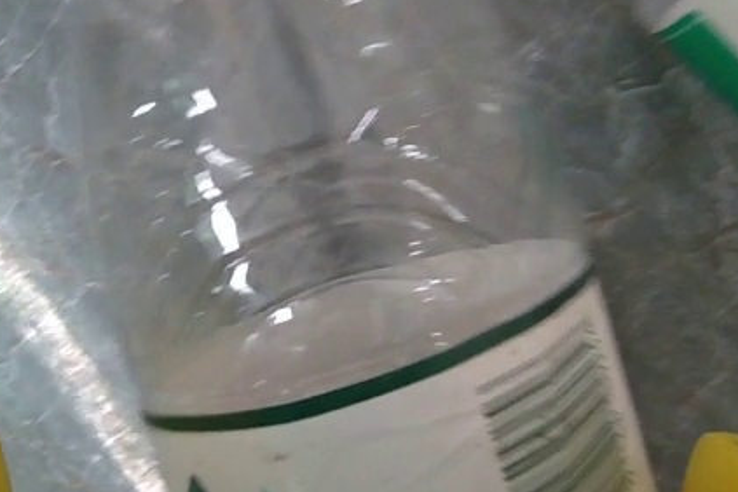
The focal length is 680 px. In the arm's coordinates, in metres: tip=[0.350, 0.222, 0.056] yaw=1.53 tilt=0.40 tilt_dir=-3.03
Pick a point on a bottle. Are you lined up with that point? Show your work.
Bottle: pixel (374, 175)
Going straight down, the gripper lands at: (346, 465)
Offset right in the picture ≈ 0.002 m
Offset up in the picture ≈ 0.039 m
Picture right, in the arm's axes = (cos(yaw), sin(yaw)) = (cos(1.53), sin(1.53)) = (0.041, 0.999)
Picture up, in the arm's axes = (-sin(yaw), cos(yaw)) = (-0.999, 0.041)
Move = offset right · picture right + offset up · picture up = 0.002 · (0.041, 0.999) + 0.039 · (-0.999, 0.041) = (-0.039, 0.004) m
Goal = tip + move = (0.350, 0.222) + (-0.039, 0.004) = (0.311, 0.226) m
Length of the move = √((-0.039)² + 0.004²) = 0.039 m
Lined up (within 0.02 m)? 0.039 ≥ 0.02, so no
